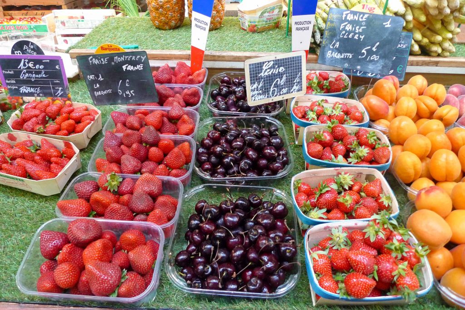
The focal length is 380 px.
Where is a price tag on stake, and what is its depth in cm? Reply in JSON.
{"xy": [360, 40], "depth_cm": 73.2}
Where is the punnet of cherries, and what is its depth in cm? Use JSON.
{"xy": [237, 246], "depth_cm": 50.5}
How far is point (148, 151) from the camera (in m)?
0.65
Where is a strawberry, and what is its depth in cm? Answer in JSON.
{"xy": [103, 277], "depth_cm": 44.4}
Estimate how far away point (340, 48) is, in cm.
75.0
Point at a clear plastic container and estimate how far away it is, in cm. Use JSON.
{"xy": [112, 225], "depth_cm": 52.0}
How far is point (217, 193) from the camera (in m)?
0.63
